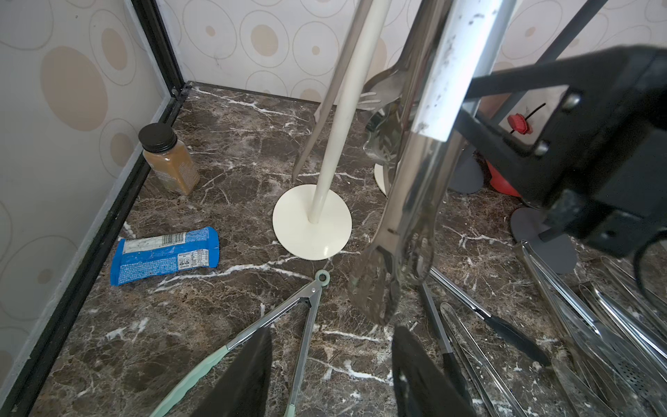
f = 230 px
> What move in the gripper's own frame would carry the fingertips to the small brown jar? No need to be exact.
left 0.23m, then up 0.01m, then forward 0.26m
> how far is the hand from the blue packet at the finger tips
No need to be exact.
0.33m
